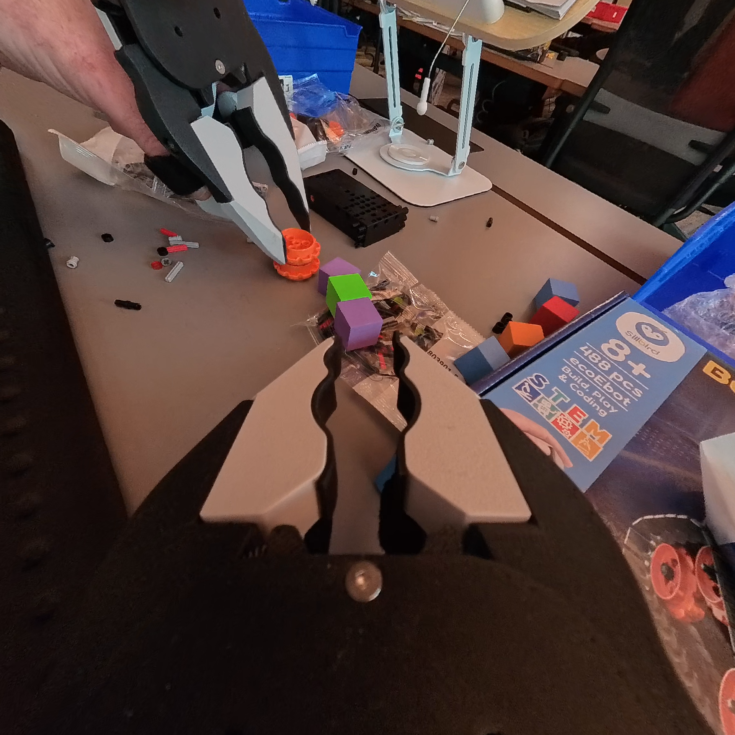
Is the distance from the camera to the surface at (36, 636) smaller than the distance from the camera to the bench at (206, 342)?
(A) No
(B) Yes
Answer: B
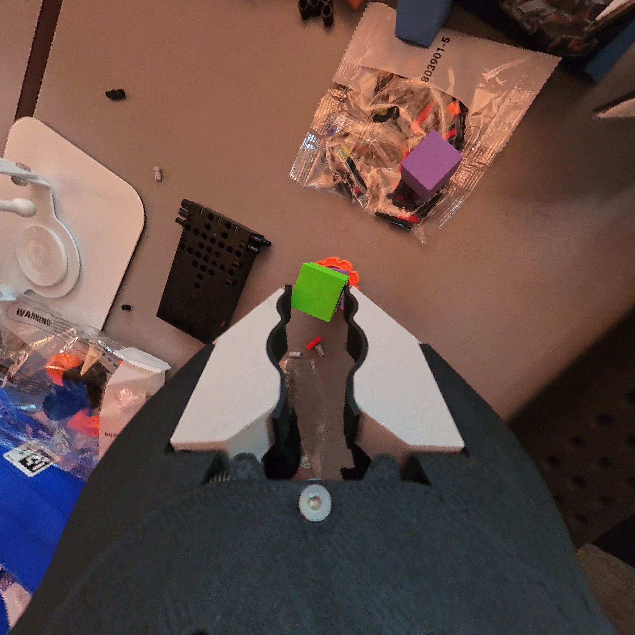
Is the distance from the camera to the black perforated plate at (213, 268) smaller than the distance from the camera to the green cube at (317, 295)?
(A) No
(B) Yes
Answer: A
